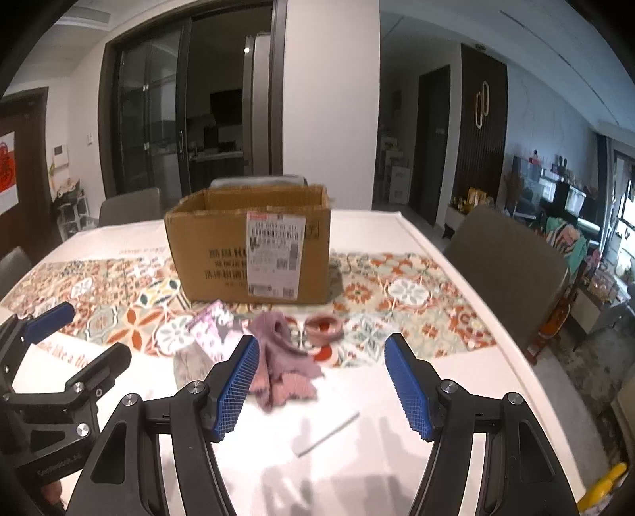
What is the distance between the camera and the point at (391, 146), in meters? 3.470
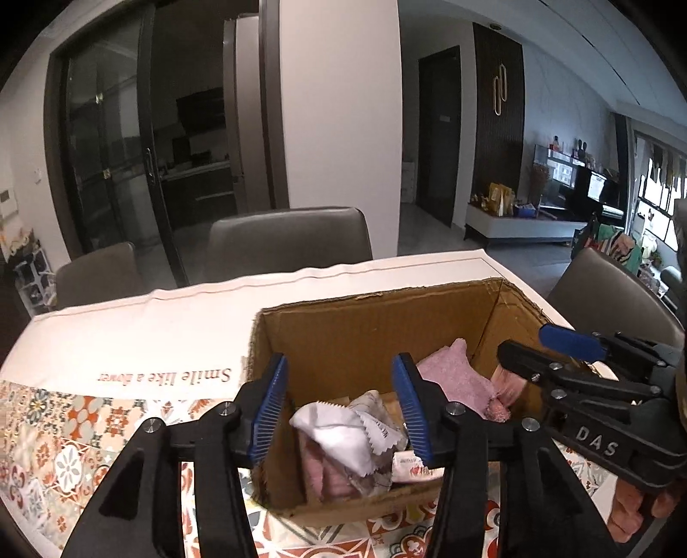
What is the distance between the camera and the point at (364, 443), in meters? 0.159
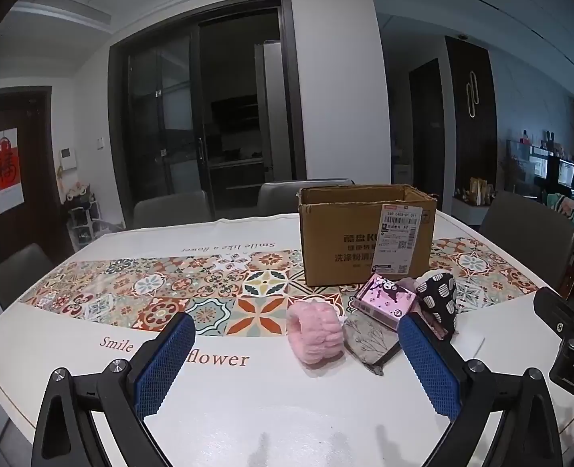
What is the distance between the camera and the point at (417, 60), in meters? 2.396
